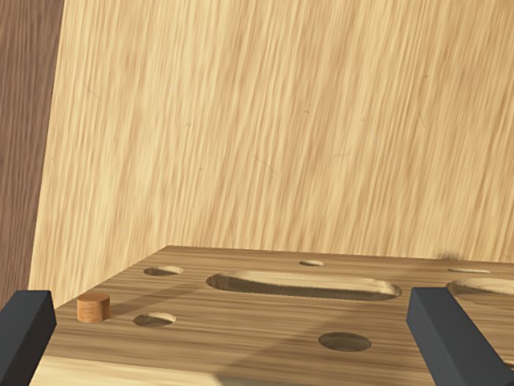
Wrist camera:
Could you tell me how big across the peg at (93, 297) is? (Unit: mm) 12 mm
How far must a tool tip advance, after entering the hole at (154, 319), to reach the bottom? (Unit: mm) 4 mm
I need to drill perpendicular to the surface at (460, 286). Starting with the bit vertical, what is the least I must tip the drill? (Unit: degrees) 38°
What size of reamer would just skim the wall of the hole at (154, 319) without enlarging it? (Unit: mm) 15 mm
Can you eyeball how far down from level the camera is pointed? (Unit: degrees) 78°
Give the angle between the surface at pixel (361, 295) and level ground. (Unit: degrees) 6°
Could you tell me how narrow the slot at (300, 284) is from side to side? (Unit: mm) 36 mm
